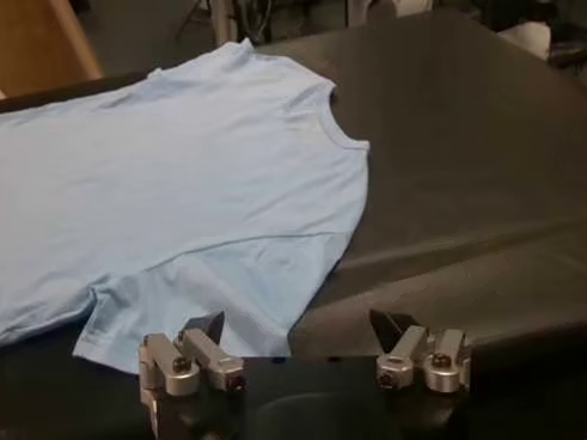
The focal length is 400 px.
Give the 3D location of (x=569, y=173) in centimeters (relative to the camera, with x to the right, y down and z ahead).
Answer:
(22.5, -3.7, 32.7)

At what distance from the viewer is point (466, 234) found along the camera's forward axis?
0.299 m

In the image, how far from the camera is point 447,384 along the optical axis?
0.145m

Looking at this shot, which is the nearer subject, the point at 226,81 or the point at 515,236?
the point at 515,236

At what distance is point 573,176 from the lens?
1.063 feet

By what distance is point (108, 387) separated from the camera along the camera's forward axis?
0.252m

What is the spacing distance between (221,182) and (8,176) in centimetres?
28.1

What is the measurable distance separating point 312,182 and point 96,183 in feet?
0.782

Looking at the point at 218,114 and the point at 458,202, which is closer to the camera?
the point at 458,202

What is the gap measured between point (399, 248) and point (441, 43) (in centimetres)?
35.2

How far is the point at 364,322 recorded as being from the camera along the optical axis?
261 mm

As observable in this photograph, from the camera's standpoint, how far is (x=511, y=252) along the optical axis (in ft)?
0.925

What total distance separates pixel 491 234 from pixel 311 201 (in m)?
0.145

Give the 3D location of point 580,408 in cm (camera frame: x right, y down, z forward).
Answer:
(18.0, 11.8, 24.9)

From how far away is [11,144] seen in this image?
515 mm

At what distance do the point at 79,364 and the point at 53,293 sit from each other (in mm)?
80

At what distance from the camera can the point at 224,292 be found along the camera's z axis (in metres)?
0.280

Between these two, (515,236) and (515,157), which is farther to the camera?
(515,157)

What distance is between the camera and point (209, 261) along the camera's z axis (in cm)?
30.8

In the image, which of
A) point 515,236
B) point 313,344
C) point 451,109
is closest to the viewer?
point 313,344

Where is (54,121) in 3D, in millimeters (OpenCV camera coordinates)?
(-336, -138, 540)

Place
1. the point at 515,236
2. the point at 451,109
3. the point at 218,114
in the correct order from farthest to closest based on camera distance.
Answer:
1. the point at 218,114
2. the point at 451,109
3. the point at 515,236

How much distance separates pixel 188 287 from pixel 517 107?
36.0 centimetres
